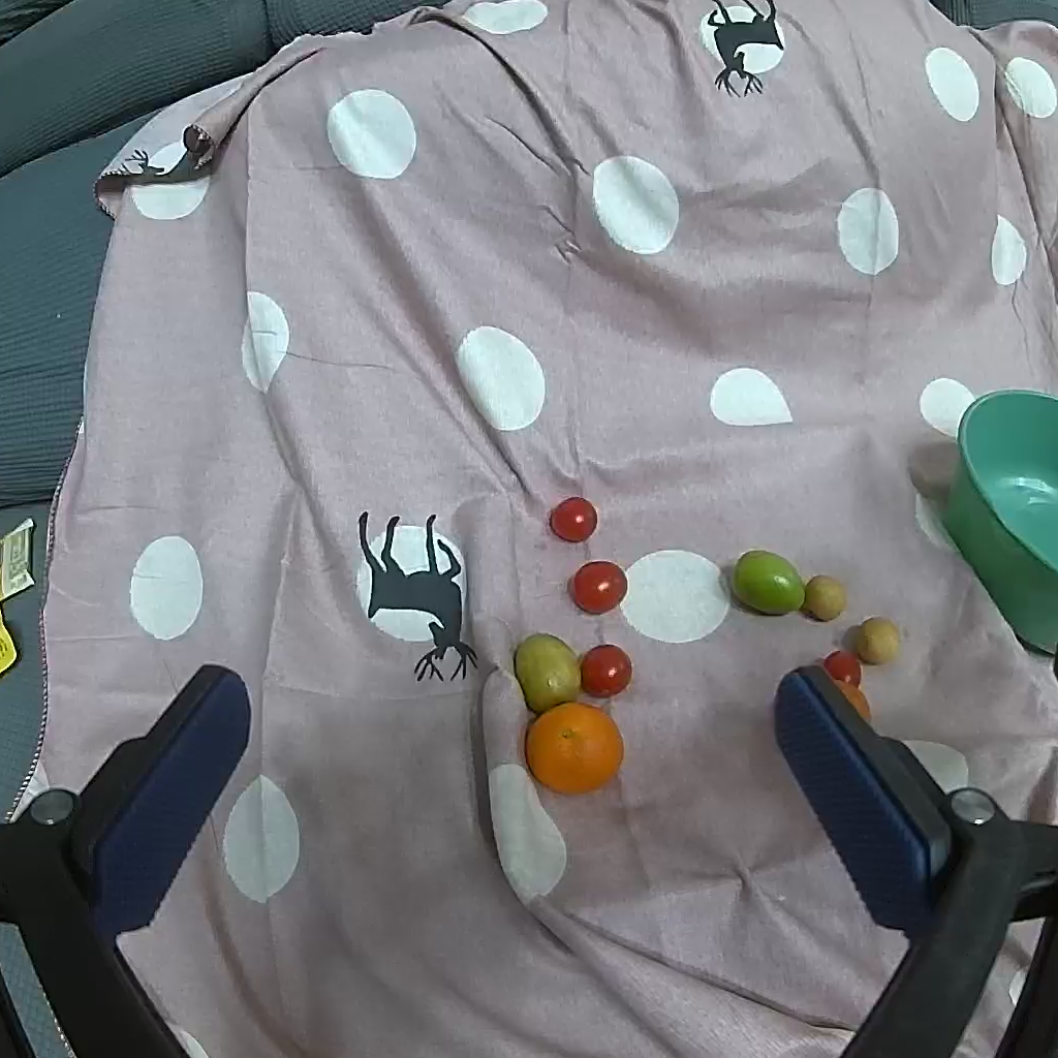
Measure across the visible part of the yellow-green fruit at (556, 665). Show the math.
True size ≈ 3.3 cm
Opposite edges: (517, 682), (578, 657)
Size in the image = √((578 − 517)² + (682 − 657)²) = 66 px
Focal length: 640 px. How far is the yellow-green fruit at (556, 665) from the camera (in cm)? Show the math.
Depth = focal length × true size ÷ size in the image = 640 × 3.3 ÷ 66 = 32.0 cm
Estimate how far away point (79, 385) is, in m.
0.428
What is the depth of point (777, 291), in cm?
44.0
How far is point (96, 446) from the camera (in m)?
0.390
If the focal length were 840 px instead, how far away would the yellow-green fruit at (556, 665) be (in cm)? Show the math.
Depth = focal length × true size ÷ size in the image = 840 × 3.3 ÷ 66 = 42.0 cm
